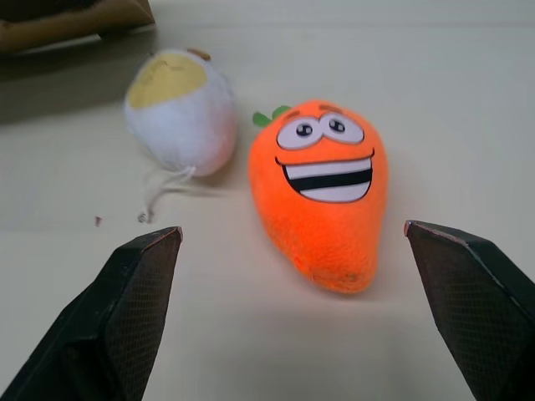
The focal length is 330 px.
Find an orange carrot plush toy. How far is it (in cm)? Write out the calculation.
Position in the image: (318, 164)
Endpoints: (251, 188), (385, 202)
Size in pixels = √((385 − 251)² + (202 − 188)²) = 135 px
True size ≈ 6.4 cm
Distance from the camera = focal length × true size / size in pixels = 330 × 6.4 / 135 = 15.6 cm
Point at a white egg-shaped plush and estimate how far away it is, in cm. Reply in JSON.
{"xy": [179, 102], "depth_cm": 17.7}
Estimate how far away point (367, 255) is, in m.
0.14
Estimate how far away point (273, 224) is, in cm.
15.2
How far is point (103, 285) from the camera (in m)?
0.07
